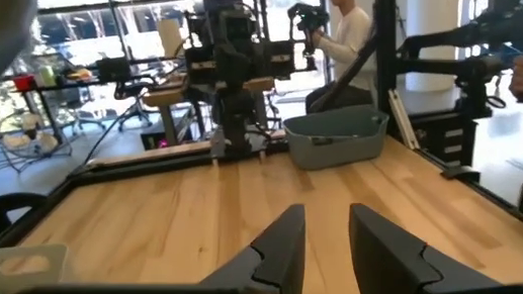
(1) Determine whether the light grey bin @ [320, 140] is narrower than 90mm. Return a boolean.
Solution: false
